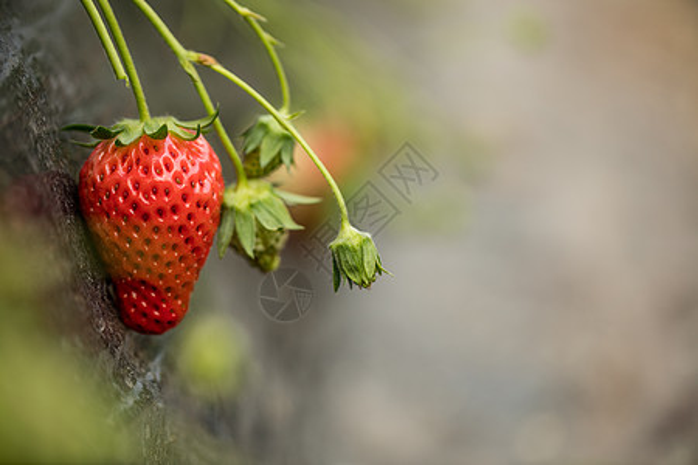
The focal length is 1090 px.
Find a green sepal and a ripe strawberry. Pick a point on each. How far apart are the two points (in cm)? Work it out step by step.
Green sepal: at (148, 129), depth: about 22.7 cm
Ripe strawberry: at (152, 217), depth: about 22.9 cm
Offset across the image: about 1.8 cm
Depth offset = 22.9 - 22.7 = 0.2 cm
Straight-line distance = sqrt(offset across the image^2 + depth offset^2) = sqrt(1.8^2 + 0.2^2) = 1.8 cm
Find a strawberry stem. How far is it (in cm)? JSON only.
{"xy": [286, 126], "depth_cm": 23.6}
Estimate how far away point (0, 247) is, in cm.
18.4
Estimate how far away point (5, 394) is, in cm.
15.5
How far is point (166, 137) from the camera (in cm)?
23.0
